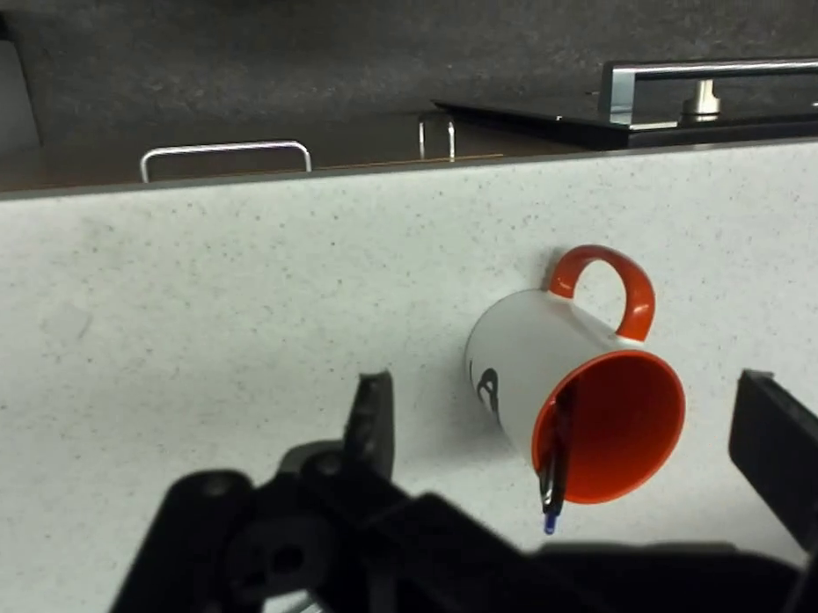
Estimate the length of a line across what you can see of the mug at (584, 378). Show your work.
Real size: about 12.1 cm
Opposite edges: (538, 288), (640, 486)
Apparent size = sqrt((640 - 538)^2 + (486 - 288)^2) = 223 px
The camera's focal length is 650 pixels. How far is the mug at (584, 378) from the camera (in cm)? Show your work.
Distance = focal length * real size / apparent size = 650 * 12.1 / 223 = 35.3 cm
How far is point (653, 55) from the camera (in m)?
1.307
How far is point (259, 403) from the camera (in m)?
0.361
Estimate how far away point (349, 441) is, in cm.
12.6
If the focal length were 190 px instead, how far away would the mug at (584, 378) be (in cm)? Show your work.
Distance = focal length * real size / apparent size = 190 * 12.1 / 223 = 10.3 cm
